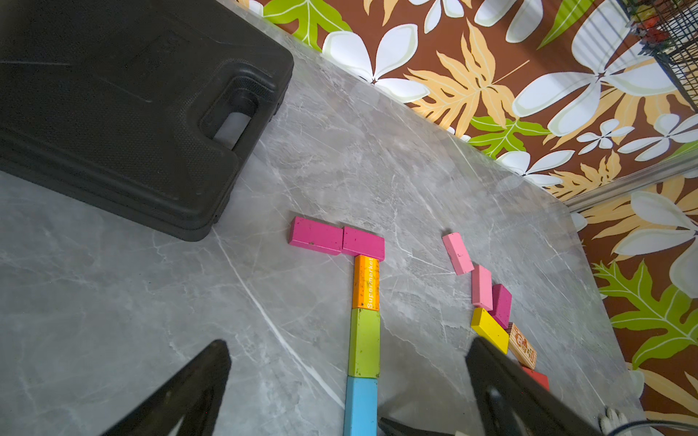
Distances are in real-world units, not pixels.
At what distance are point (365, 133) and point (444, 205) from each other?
183 mm

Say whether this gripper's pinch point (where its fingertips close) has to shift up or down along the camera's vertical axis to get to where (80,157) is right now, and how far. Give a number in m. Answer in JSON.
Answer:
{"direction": "up", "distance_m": 0.086}

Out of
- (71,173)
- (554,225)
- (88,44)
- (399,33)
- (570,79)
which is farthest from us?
(554,225)

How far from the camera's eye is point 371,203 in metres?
0.355

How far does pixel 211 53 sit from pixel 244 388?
0.289 meters

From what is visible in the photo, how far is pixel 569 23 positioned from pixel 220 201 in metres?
0.574

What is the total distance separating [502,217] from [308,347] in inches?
18.92

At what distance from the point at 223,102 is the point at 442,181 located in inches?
14.83

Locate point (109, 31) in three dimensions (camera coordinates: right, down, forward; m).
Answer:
(-0.193, -0.139, 0.197)

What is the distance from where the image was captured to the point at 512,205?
0.564 metres

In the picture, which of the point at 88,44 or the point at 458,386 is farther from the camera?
the point at 458,386

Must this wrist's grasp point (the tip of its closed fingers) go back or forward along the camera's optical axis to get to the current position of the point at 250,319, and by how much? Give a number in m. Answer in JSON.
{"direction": "forward", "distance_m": 0.133}

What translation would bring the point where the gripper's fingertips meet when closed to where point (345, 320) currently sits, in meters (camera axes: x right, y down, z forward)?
(-0.002, 0.059, 0.177)

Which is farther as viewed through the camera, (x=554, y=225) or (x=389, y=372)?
(x=554, y=225)

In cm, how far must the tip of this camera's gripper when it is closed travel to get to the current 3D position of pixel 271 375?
16.5

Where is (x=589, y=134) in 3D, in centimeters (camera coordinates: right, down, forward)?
(56.0, -17.4, 56.3)

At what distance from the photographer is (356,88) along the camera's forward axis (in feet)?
1.445

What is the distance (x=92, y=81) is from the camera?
0.584 feet

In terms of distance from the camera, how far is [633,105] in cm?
49.7

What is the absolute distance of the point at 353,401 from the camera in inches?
9.14

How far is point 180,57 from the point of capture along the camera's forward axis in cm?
22.0

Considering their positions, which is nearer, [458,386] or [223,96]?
[223,96]

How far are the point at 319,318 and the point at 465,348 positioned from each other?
8.69 inches

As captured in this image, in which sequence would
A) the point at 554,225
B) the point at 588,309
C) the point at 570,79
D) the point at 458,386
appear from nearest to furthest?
the point at 458,386, the point at 570,79, the point at 588,309, the point at 554,225

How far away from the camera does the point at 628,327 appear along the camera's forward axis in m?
0.596

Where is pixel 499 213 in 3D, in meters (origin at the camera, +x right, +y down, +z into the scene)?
(0.325, -0.003, 0.523)

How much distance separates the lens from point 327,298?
0.271 meters
